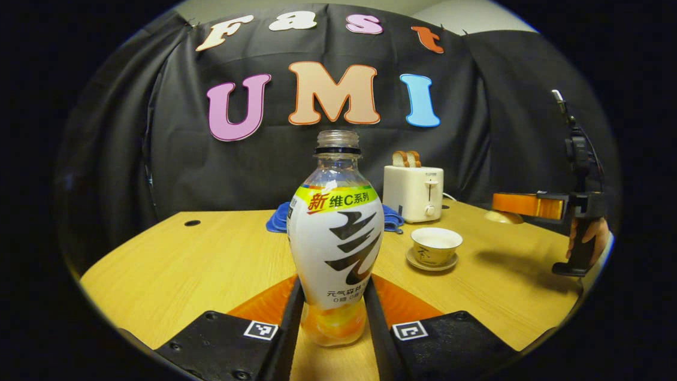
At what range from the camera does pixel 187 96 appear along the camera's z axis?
0.53 metres

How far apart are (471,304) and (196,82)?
1.11m

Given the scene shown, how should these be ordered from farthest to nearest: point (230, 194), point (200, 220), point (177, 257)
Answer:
1. point (230, 194)
2. point (200, 220)
3. point (177, 257)

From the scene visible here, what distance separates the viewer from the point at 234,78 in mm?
581

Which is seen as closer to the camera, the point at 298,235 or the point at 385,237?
the point at 298,235

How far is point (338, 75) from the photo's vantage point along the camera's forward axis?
68.3 cm

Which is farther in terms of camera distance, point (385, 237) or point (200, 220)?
point (200, 220)

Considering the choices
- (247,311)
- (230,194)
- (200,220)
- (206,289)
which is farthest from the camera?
(230,194)

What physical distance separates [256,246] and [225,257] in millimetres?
75

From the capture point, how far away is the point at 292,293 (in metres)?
0.10

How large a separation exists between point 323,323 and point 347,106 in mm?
757

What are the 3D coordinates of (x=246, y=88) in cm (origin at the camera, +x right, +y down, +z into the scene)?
(-36.2, -46.5, 59.9)

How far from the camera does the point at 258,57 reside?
0.58m

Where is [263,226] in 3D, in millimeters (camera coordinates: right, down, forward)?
(-204, 110, 488)

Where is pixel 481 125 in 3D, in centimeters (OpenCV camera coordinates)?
(68.9, -35.7, 68.1)

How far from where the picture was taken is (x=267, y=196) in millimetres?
688

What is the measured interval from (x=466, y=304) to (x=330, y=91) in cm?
80.3

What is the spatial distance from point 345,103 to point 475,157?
2.158 ft

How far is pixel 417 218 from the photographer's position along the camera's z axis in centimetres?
47.0

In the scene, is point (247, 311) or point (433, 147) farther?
point (433, 147)

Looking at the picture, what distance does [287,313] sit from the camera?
8.2 cm

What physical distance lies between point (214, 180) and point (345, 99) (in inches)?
24.60

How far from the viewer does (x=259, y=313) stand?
7.8 cm
